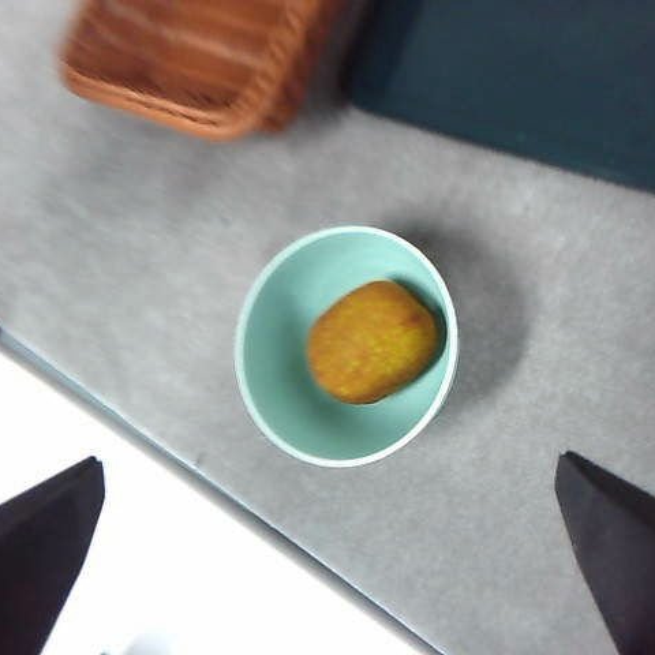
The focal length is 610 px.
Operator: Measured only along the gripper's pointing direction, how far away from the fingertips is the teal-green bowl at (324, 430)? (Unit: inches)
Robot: About 7.2 in along the axis.
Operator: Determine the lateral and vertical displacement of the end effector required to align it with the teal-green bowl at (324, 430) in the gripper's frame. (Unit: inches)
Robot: To line the gripper up with the teal-green bowl at (324, 430) in its own frame, it should move 0.2 in to the left and 3.9 in down.
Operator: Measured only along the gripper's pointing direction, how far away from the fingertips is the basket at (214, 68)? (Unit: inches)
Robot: About 14.5 in along the axis.
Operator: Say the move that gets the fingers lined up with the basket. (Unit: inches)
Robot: 3.2 in to the left and 3.3 in up to line up with the basket.
